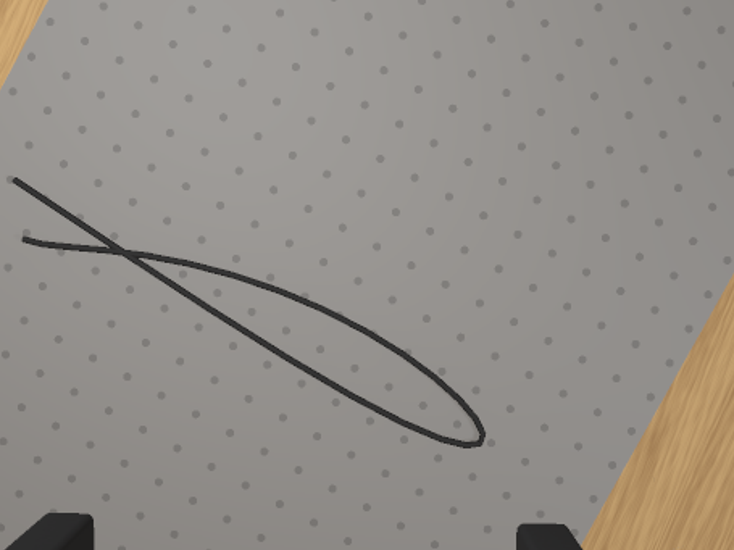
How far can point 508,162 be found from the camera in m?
0.383

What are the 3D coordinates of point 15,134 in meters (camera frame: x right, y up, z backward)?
(-0.211, 0.084, -0.380)

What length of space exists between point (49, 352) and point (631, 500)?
1.193 feet

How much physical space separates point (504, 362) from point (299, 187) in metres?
0.162

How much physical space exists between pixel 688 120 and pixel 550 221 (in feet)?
0.334

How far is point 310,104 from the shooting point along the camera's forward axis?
1.251ft

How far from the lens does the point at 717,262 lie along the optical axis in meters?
0.386

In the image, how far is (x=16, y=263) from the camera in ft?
1.253

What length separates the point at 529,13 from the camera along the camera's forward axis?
1.251 ft

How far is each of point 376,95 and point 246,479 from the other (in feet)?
0.802

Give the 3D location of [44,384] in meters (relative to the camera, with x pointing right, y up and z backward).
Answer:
(-0.195, -0.066, -0.384)

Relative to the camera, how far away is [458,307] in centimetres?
38.5

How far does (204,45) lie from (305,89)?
6.6 centimetres

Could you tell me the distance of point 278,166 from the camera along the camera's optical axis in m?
0.382

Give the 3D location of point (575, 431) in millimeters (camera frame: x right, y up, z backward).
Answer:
(126, -94, -388)

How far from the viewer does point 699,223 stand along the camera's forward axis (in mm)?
386

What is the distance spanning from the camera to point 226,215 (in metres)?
0.383
